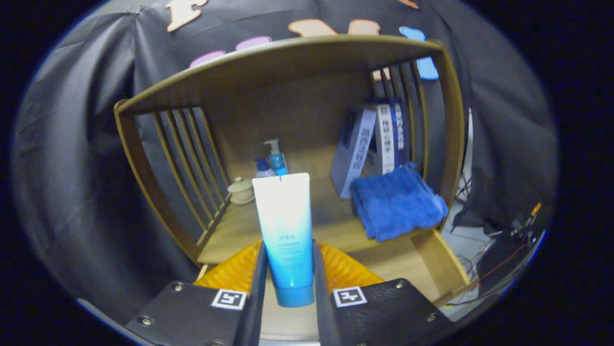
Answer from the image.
[INFO] the small pale lidded jar near (241, 190) depth value: 20.9 inches
[INFO] front-most of pixel (239, 51), the folded blue towel near (396, 201): pixel (239, 51)
[INFO] sensor-to-blue pump bottle near (275, 159) distance: 20.9 inches
[INFO] depth to the cosmetic tube near (285, 233): 4.7 inches
[INFO] the open drawer near (428, 261) range from camera: 12.8 inches
[INFO] sensor-to-pixel (234, 106) distance: 20.6 inches
[INFO] depth reading for pixel (406, 64): 11.7 inches
[INFO] distance camera to pixel (189, 183): 15.2 inches
